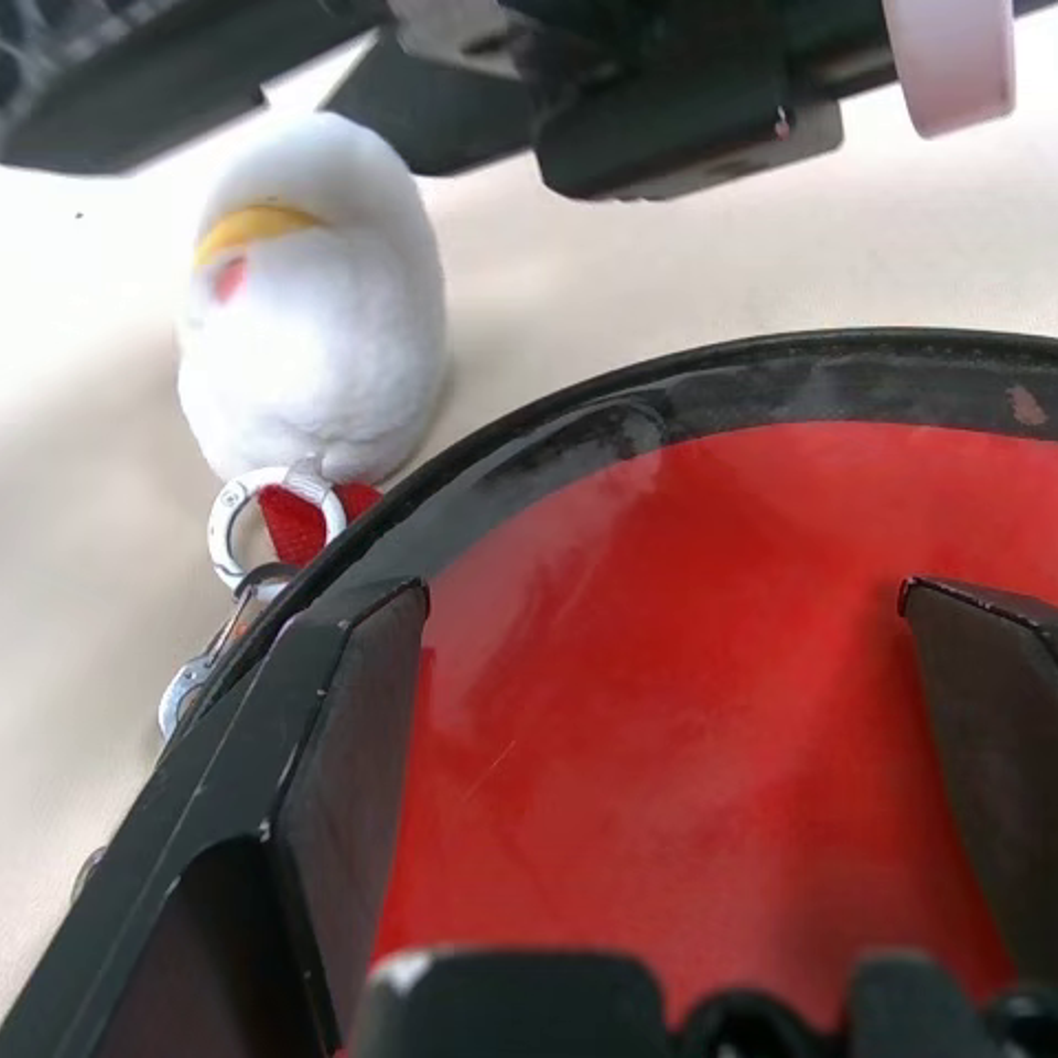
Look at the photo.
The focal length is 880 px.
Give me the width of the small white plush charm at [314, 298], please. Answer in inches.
1.6 inches or so.
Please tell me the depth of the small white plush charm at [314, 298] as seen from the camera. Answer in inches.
5.3 inches.
